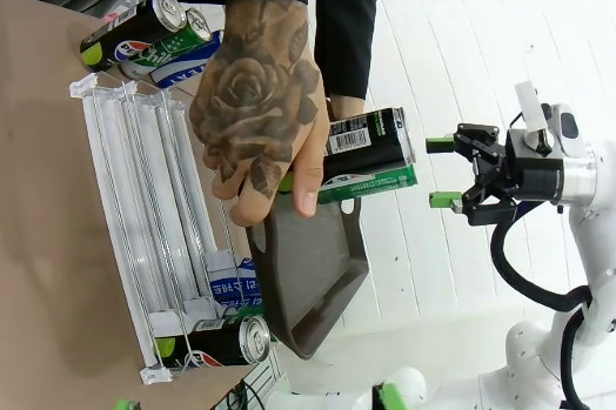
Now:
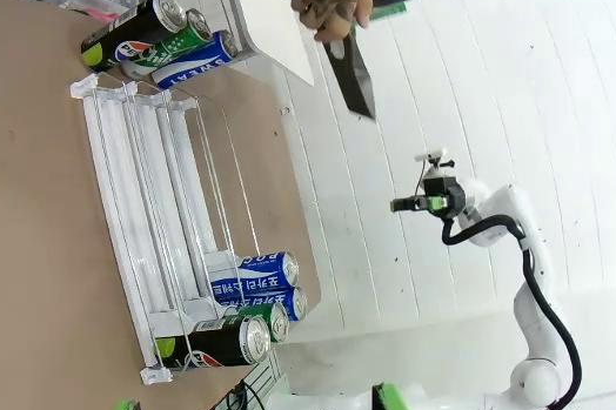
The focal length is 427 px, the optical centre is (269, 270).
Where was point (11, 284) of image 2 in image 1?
[10, 285]
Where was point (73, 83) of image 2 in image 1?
[72, 83]
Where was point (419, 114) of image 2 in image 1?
[419, 113]
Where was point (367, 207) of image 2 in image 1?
[367, 206]
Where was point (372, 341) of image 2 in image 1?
[372, 340]
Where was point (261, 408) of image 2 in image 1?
[261, 407]
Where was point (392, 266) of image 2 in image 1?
[392, 265]
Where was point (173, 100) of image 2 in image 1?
[173, 99]
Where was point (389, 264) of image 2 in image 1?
[390, 264]
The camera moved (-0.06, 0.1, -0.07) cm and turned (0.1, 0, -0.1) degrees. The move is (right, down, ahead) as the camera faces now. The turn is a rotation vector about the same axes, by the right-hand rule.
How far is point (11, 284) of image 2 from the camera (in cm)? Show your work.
Match in image 1: (10, 285)
Lens distortion: too large to triangulate
Depth ~ 35.3 cm
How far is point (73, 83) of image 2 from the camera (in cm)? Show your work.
Match in image 1: (72, 83)
Lens distortion: too large to triangulate
Depth ~ 44.8 cm
